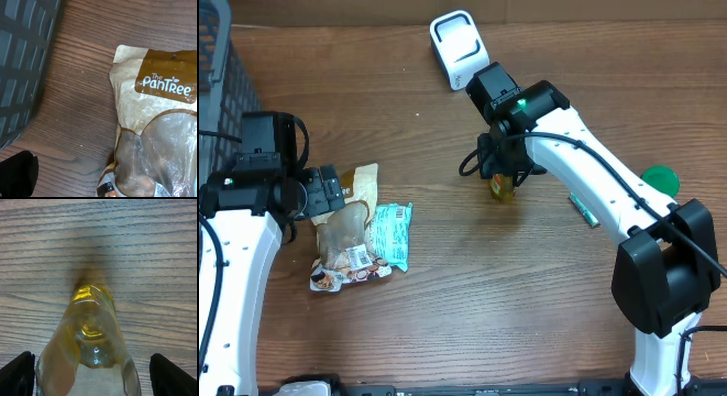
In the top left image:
Which way to the tan pouch at x=179, y=109 from the tool tip, left or right? Return JSON.

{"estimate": "right"}

Tell me the distance between the camera and the tan pouch at x=179, y=109. Report lengths in cm. Return JSON.

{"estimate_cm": 19.4}

